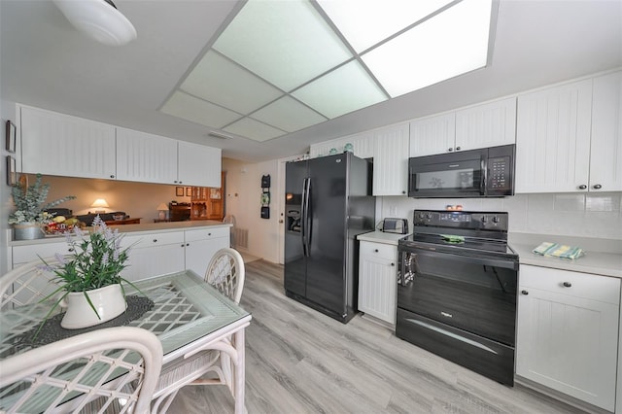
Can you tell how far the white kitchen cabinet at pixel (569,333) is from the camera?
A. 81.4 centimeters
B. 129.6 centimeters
B
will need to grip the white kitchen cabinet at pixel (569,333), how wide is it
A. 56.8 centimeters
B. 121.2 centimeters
A
